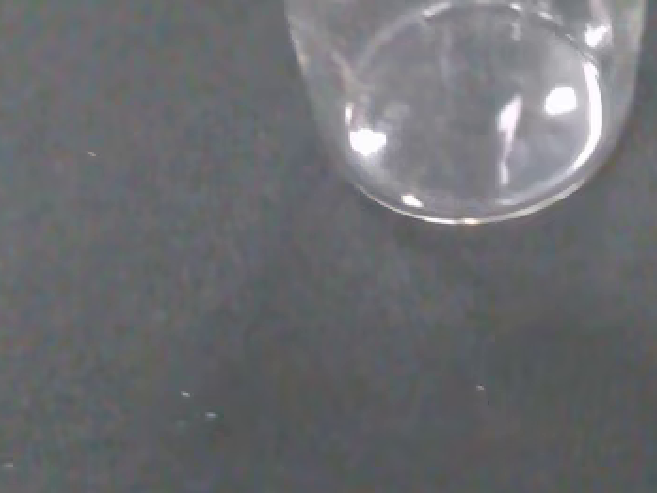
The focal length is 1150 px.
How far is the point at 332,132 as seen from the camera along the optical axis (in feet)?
0.724

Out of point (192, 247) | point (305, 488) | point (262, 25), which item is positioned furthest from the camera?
point (262, 25)

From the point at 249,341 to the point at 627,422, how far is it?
0.071 metres

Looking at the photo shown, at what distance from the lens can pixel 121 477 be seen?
0.672 ft

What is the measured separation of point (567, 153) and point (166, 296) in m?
0.082

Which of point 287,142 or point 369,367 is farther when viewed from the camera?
point 287,142

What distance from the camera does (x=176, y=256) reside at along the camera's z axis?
23.0 cm

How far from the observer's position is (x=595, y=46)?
0.195 meters

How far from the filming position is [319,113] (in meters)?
0.221

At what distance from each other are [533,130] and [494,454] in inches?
2.29

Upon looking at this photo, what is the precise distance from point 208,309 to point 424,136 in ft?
0.177

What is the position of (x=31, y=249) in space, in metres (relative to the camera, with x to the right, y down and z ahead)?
(-0.060, 0.001, 0.236)

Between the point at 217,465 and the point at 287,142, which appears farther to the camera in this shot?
the point at 287,142

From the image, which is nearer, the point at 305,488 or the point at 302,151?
the point at 305,488

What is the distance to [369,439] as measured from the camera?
20.2cm

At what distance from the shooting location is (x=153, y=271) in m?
0.228

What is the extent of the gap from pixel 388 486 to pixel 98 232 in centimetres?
8.2

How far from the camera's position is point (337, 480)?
7.83 inches

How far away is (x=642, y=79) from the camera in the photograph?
23.8 centimetres

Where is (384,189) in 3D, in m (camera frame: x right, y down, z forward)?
(0.011, -0.011, 0.222)

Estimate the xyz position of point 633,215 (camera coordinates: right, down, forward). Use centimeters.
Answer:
(5.9, -0.6, 22.0)

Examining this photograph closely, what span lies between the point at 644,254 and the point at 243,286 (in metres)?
0.077

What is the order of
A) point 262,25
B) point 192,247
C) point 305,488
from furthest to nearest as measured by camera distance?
point 262,25 > point 192,247 > point 305,488
